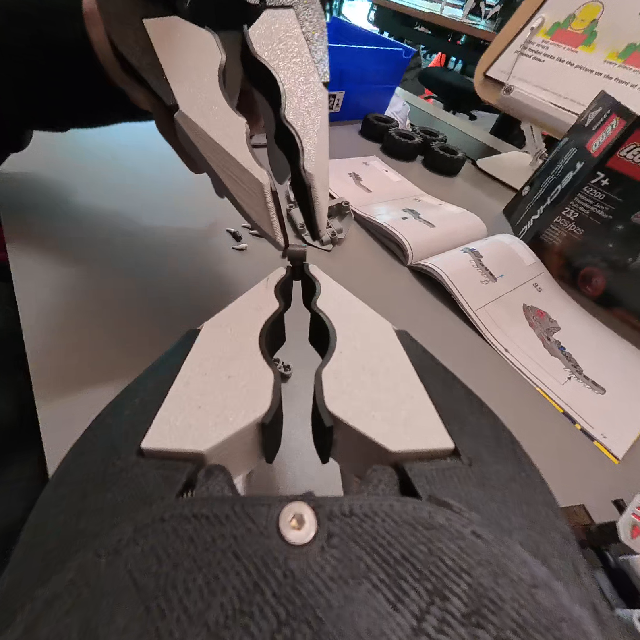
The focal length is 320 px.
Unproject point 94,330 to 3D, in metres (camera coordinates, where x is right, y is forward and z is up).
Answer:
(-0.142, 0.195, -0.006)

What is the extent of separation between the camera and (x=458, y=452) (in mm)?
68

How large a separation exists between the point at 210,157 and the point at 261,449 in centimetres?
10.7

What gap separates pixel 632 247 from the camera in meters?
0.296

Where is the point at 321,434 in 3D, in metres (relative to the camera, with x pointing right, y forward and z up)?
(0.000, 0.078, -0.026)

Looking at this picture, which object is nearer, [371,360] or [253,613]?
[253,613]

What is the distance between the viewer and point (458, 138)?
577 mm

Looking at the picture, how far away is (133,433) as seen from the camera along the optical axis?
6.5 cm

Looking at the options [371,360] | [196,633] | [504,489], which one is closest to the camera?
[196,633]

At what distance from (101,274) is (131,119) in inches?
4.23

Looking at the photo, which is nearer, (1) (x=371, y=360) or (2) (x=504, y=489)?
(2) (x=504, y=489)

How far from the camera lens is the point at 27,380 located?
177mm

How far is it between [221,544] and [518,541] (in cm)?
4.6

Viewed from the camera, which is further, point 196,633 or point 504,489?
point 504,489

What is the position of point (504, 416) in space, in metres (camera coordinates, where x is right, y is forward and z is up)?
(0.119, 0.228, -0.061)

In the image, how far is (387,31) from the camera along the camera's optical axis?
1880 mm

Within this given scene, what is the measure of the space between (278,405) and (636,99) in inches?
19.74

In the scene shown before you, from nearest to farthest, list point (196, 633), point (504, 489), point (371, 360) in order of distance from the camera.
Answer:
1. point (196, 633)
2. point (504, 489)
3. point (371, 360)

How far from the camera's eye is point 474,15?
1788 millimetres

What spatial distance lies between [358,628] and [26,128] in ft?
0.970

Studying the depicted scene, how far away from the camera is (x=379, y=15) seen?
186.6 centimetres

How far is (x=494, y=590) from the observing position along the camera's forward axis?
0.048 m

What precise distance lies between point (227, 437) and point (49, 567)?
0.031 metres
